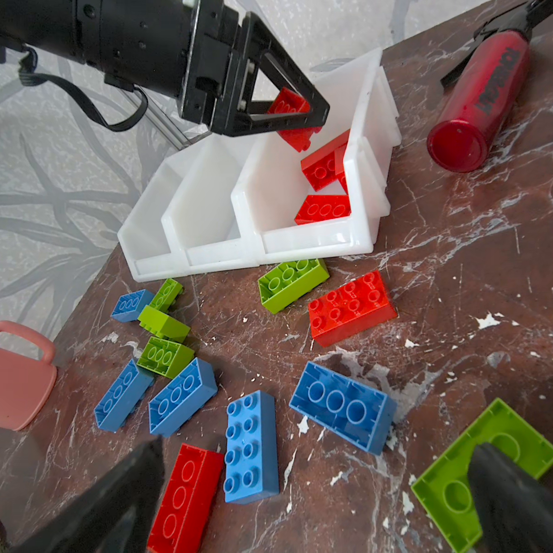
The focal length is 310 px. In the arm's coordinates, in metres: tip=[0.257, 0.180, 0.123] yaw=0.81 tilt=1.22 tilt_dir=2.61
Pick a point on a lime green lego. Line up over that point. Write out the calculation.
Lime green lego: at (450, 484)
Where the gripper would land: (412, 494)
Gap right in the picture ≈ 0.018 m
Gap up in the picture ≈ 0.004 m
Picture right, in the arm's axes = (cos(yaw), sin(yaw)) = (cos(0.81), sin(0.81)) = (0.689, 0.724)
Picture up, in the arm's axes = (-sin(yaw), cos(yaw)) = (-0.724, 0.689)
Move = gap right × picture right + gap up × picture up = 0.018 × (0.689, 0.724) + 0.004 × (-0.724, 0.689) = (0.010, 0.016) m
New position = tip + move = (0.257, 0.180) + (0.010, 0.016) = (0.267, 0.196) m
Distance to move = √(0.010² + 0.016²) = 0.019 m
Lined up before the move (within 0.02 m)? 0.019 < 0.02, so yes
